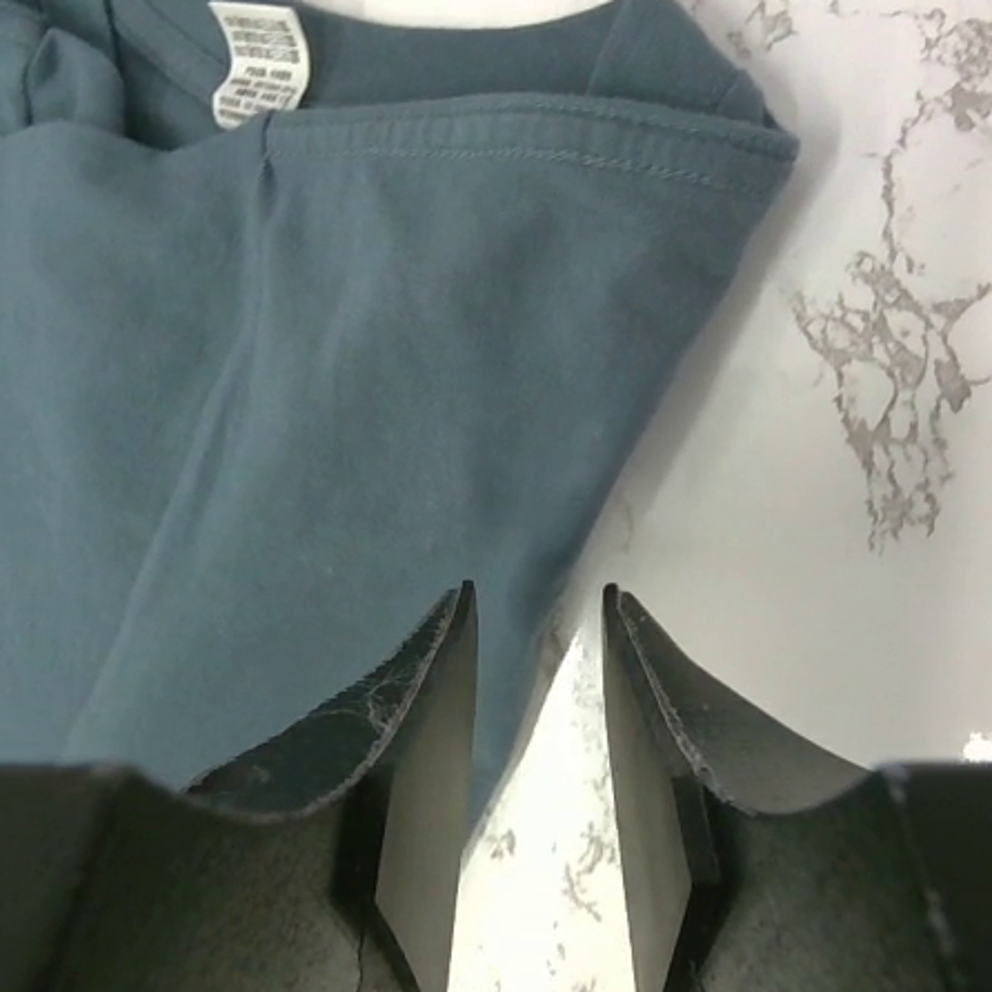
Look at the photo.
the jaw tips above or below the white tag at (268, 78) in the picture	below
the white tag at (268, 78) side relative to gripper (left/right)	left
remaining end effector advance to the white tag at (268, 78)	0.118 meters
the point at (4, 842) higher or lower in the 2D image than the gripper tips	lower
